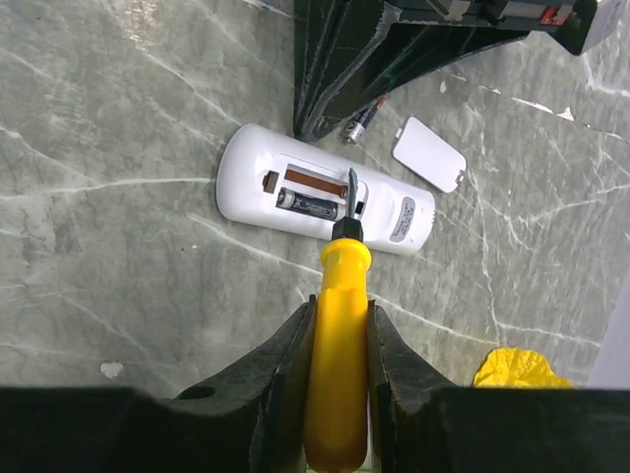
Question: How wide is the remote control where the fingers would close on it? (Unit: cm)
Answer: 4 cm.

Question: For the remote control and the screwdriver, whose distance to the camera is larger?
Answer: The remote control.

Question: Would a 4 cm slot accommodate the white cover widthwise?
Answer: Yes.

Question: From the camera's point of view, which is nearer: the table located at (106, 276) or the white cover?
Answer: The table.

